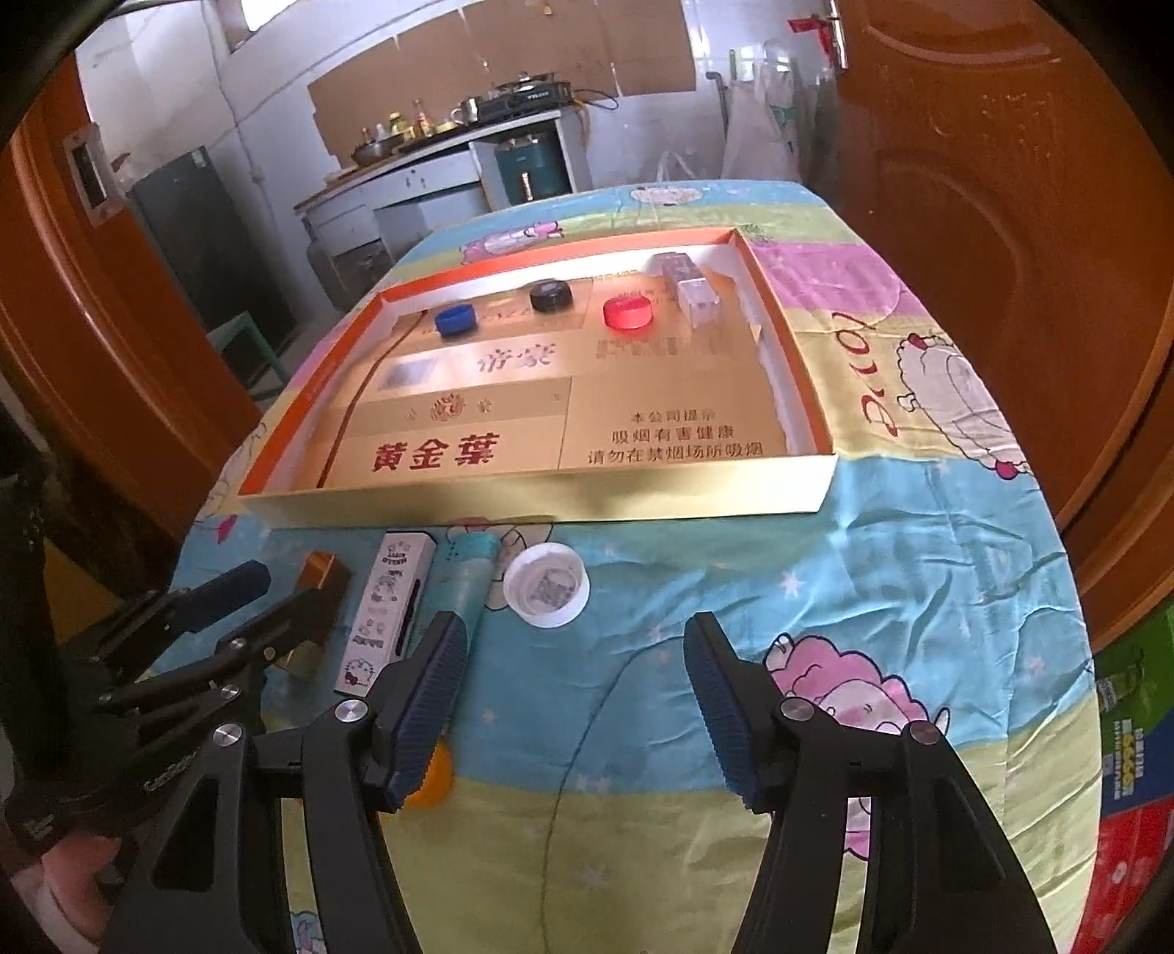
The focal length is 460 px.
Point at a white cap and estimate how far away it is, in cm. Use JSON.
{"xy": [547, 588], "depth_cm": 16.3}
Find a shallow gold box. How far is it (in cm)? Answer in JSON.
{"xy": [544, 503], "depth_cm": 17.7}
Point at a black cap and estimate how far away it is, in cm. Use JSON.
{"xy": [551, 296], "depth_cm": 29.1}
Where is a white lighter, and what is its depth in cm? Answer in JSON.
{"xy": [382, 617], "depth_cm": 16.9}
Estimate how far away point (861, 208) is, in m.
0.65
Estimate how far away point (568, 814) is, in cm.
11.9
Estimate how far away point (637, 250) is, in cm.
29.5
